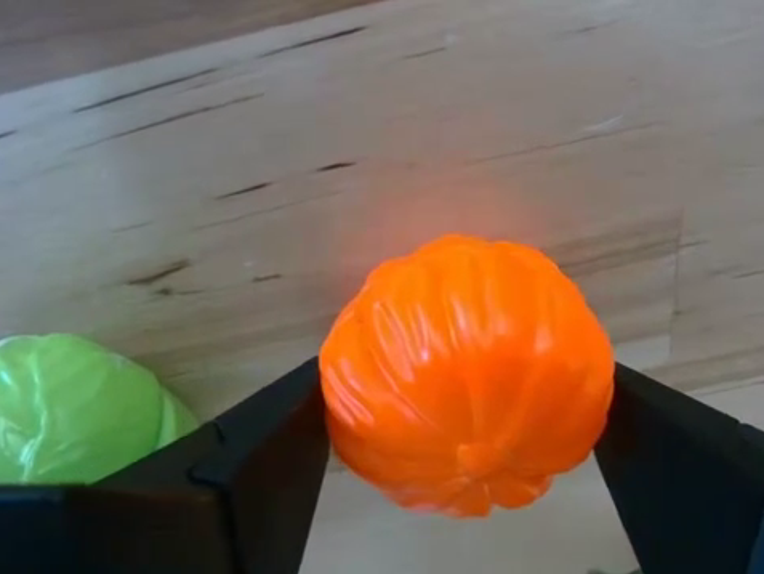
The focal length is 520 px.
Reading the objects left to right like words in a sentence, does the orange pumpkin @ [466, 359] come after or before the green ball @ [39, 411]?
After.

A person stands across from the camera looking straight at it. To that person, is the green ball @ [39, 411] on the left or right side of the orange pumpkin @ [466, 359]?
Right.

